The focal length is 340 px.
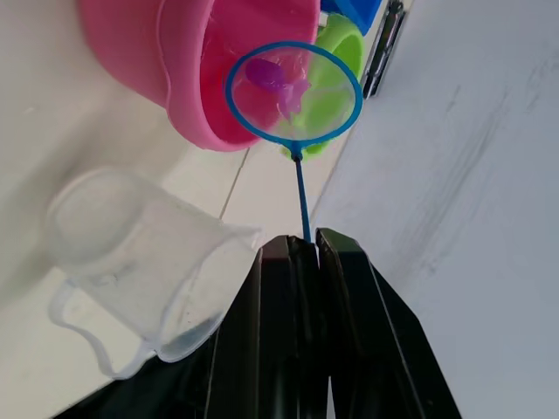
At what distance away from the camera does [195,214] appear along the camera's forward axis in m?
0.228

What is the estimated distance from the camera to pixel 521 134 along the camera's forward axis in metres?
0.596

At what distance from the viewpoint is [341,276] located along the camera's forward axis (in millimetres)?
67

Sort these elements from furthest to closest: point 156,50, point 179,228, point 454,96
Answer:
point 454,96 > point 179,228 > point 156,50

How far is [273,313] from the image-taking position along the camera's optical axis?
0.062 metres

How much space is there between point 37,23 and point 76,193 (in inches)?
3.82

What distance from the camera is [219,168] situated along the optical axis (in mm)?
349

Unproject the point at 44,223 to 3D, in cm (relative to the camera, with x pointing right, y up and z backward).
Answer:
(-14.5, -1.0, -20.9)

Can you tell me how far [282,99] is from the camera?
6.94 inches

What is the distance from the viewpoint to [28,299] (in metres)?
0.223

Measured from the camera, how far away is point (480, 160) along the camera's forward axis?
2.055 ft

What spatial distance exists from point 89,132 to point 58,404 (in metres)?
0.242

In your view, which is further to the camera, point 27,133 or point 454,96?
point 454,96

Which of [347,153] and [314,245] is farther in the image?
[347,153]

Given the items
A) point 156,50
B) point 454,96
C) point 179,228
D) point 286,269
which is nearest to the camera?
point 286,269

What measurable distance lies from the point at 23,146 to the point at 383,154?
0.631 meters

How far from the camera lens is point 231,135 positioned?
0.624 ft

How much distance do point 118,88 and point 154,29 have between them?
7.5 cm

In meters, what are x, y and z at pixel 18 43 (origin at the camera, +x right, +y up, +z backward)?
(-0.120, 0.075, -0.155)

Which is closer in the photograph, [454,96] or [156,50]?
[156,50]

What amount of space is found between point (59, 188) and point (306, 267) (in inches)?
7.62

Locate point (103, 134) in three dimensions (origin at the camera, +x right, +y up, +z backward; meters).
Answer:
(-0.111, 0.046, -0.214)

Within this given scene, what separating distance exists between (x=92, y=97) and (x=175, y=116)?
0.217 feet
